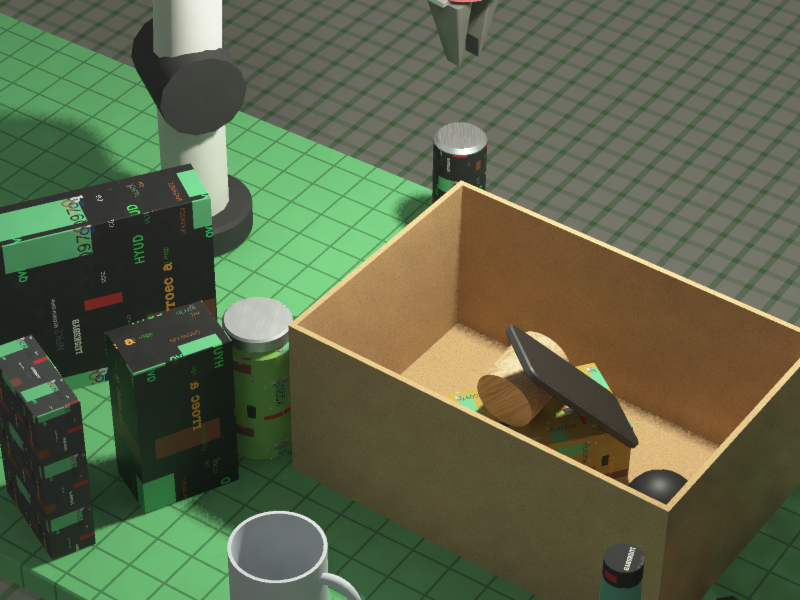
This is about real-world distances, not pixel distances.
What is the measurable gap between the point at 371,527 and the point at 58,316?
1.150ft

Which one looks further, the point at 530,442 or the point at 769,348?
the point at 769,348

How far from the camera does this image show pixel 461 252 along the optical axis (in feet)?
7.142

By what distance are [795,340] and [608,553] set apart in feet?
1.256

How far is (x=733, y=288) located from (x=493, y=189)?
1.383 feet

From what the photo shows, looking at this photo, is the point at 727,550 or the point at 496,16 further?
the point at 496,16

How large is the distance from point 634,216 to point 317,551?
170.5cm

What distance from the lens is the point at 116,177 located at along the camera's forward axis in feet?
7.927

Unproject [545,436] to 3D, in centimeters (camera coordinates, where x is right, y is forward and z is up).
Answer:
(12.8, 201.6, -12.0)

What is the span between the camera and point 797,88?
12.414 ft

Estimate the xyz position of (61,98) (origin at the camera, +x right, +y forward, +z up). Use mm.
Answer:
(-374, 2528, 222)

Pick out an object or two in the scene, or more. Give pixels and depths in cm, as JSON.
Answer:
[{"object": "phone", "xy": [571, 386], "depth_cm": 196.5}, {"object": "box", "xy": [173, 405], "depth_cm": 197.0}]

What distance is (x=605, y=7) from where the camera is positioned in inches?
156.32

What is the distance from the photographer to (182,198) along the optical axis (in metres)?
2.080

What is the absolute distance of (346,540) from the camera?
6.590ft

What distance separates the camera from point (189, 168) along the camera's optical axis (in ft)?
6.941

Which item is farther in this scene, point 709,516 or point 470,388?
point 470,388

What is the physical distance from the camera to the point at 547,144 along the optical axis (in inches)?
143.95
